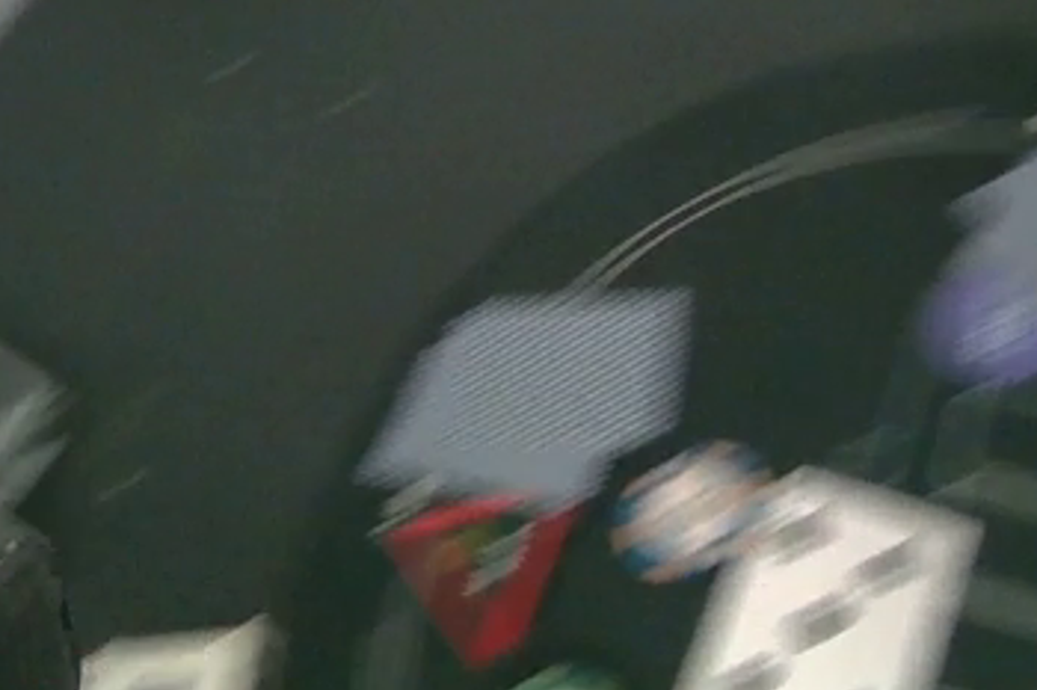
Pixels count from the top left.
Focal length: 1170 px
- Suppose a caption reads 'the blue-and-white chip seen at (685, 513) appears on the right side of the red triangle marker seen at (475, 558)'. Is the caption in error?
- no
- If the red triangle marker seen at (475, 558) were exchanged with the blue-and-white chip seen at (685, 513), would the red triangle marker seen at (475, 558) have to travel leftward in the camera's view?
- no
